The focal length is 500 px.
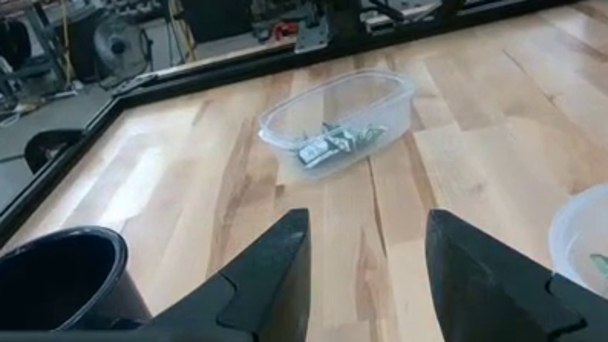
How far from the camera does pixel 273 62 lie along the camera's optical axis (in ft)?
2.511

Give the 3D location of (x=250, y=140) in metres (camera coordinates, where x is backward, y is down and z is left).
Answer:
(-0.591, -0.037, 0.063)

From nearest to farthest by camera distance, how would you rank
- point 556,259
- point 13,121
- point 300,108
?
point 556,259
point 300,108
point 13,121

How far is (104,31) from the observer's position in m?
3.529

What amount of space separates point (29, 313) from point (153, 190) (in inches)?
10.47

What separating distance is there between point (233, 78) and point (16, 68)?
11.918ft

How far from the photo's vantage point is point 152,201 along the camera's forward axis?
0.524 meters

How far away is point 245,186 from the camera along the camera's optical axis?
0.502m

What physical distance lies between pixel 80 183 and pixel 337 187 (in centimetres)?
33.8

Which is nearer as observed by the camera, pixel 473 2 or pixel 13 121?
pixel 473 2

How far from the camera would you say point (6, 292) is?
0.276 metres

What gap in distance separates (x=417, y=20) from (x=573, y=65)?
0.259m

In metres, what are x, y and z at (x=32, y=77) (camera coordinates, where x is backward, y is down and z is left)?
(-3.717, -0.698, 2.010)

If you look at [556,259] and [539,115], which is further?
[539,115]

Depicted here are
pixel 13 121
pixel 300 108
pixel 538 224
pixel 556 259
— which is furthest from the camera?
pixel 13 121

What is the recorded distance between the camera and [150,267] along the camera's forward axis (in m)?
0.434

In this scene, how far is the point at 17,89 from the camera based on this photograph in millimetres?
3776

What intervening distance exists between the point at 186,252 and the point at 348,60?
1.353ft

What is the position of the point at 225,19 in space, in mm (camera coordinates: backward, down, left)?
(-1099, -339, 174)

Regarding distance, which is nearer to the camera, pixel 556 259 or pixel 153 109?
pixel 556 259

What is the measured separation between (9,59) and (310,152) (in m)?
3.991

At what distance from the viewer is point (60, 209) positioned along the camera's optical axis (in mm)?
562

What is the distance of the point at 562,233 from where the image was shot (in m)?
0.262
